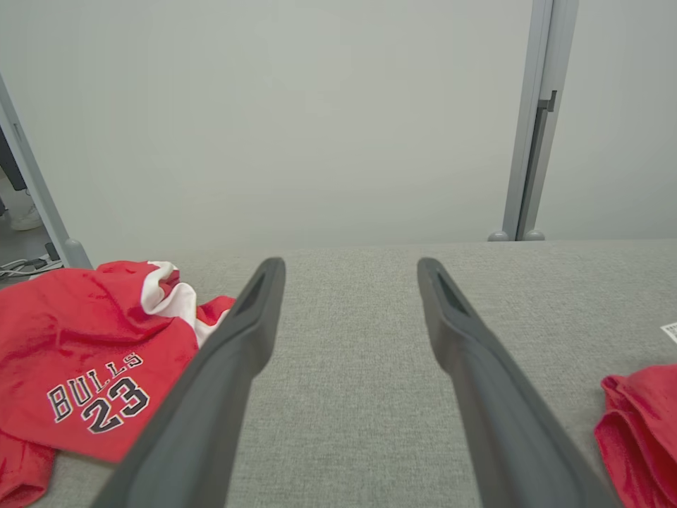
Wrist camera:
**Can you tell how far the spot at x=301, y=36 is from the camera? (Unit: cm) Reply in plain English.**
In camera coordinates, the spot at x=301, y=36 has a depth of 55.6 cm.

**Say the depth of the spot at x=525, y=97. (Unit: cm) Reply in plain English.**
The depth at the spot at x=525, y=97 is 55.1 cm.

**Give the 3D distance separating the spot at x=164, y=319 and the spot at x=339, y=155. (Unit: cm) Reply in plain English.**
The Euclidean distance from the spot at x=164, y=319 to the spot at x=339, y=155 measures 45.3 cm.

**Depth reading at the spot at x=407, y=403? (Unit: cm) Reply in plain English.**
The spot at x=407, y=403 lies at roughly 21.1 cm from the camera.

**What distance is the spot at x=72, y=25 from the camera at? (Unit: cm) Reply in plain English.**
The camera is separated from the spot at x=72, y=25 by 59.3 cm.

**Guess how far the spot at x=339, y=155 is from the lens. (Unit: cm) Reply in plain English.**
The camera sees the spot at x=339, y=155 at a depth of 64.6 cm.

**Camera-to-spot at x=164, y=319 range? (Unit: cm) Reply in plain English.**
From the viewpoint of this photo, the spot at x=164, y=319 is 28.8 cm away.

